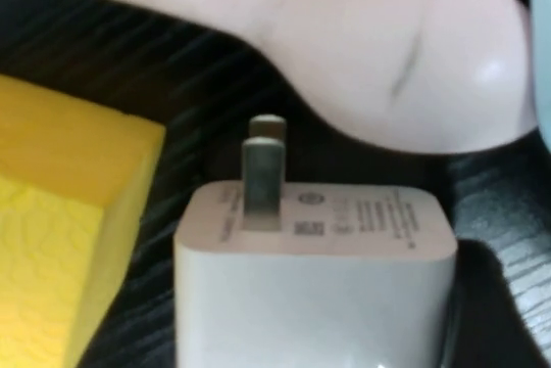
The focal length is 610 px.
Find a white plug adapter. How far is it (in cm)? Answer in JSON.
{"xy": [317, 277], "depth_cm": 9.5}
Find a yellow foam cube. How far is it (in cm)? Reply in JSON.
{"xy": [61, 204], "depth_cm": 8.6}
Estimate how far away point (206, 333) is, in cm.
9.8
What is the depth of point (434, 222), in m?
0.107
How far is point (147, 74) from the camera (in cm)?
11.8
